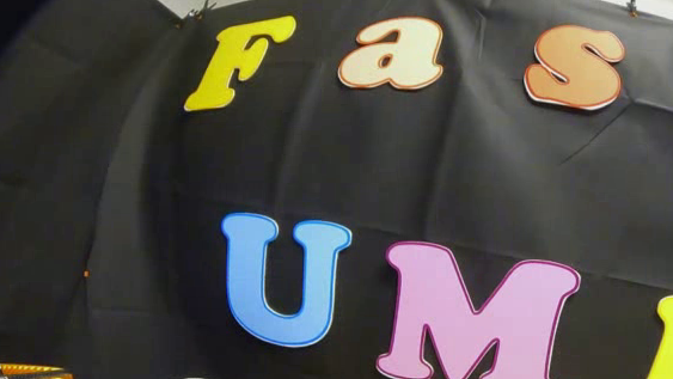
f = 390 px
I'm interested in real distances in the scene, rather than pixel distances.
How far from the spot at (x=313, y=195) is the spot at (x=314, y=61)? 0.374 m.
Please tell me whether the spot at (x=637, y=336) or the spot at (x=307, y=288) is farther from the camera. The spot at (x=307, y=288).
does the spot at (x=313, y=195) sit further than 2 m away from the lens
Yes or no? No.
